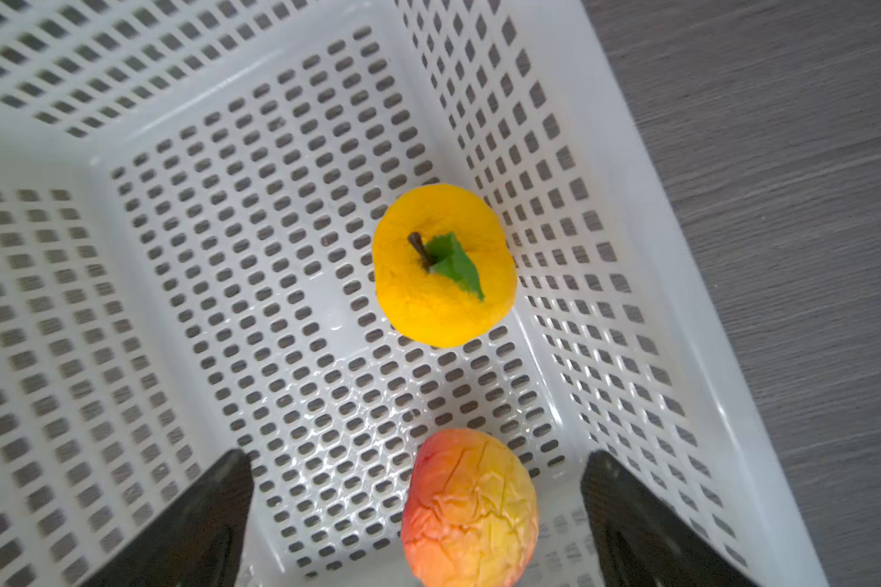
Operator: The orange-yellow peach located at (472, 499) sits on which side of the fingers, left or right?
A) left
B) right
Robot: B
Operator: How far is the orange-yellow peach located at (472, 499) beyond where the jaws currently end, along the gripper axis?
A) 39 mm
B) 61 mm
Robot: A
